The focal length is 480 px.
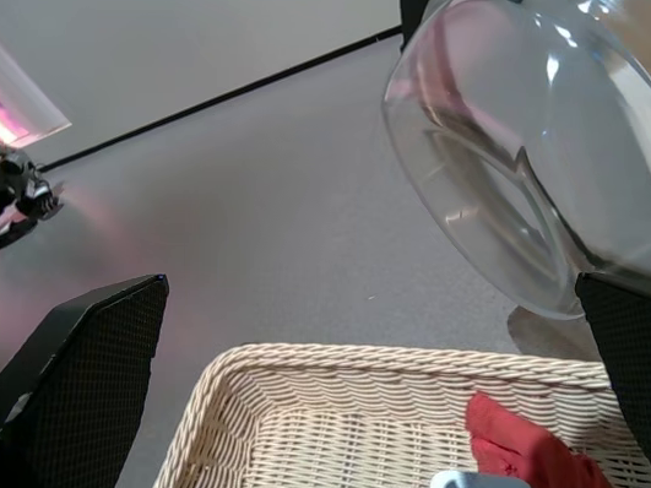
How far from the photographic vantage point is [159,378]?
0.987m

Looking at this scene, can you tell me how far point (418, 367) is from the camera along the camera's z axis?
0.288 meters

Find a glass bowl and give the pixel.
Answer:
(553, 134)

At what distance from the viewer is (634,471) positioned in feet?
0.868

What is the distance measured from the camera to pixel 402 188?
3.563 ft

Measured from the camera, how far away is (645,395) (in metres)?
0.078

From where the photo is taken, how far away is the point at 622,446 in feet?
0.866

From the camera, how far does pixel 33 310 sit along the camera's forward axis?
142.7 cm

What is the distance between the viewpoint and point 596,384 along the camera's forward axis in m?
0.248
